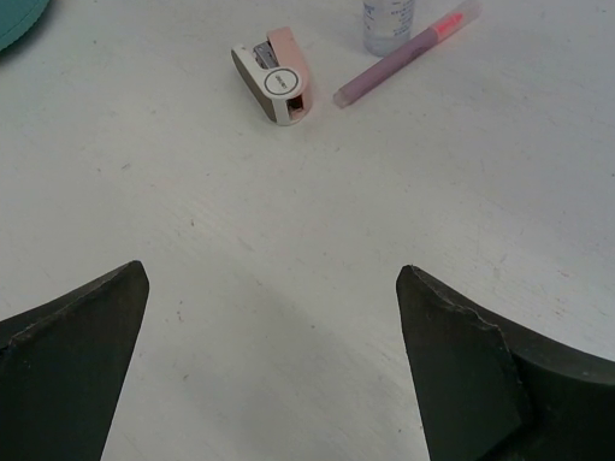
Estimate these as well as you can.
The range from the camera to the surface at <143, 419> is 23.9 cm.
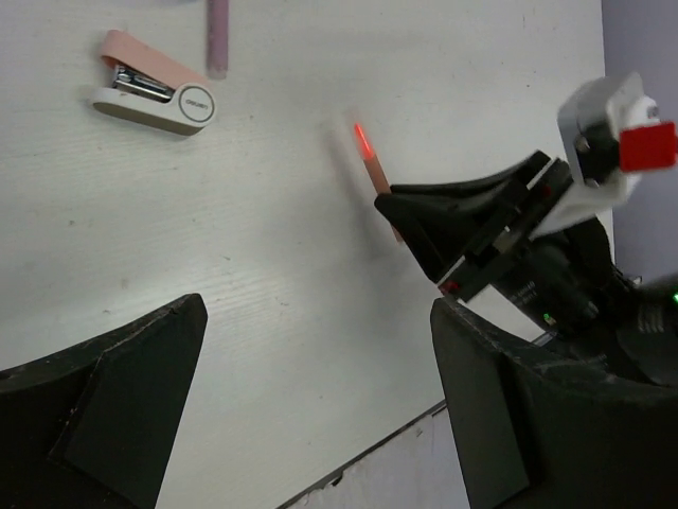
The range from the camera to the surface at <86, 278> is 24.0 cm.
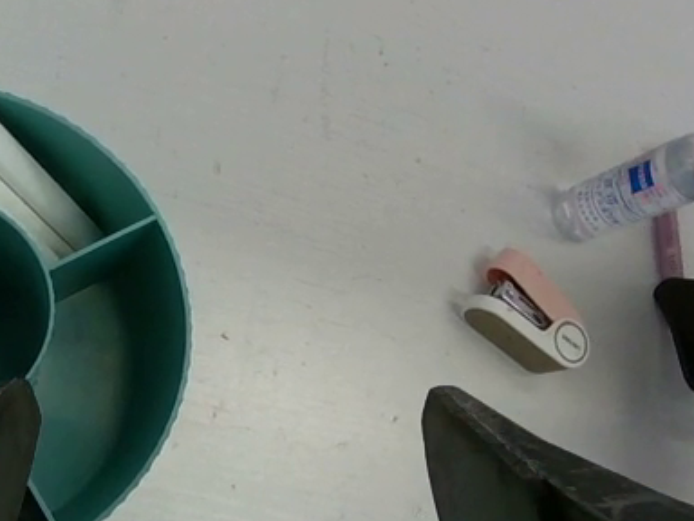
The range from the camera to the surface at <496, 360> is 38.5 cm.
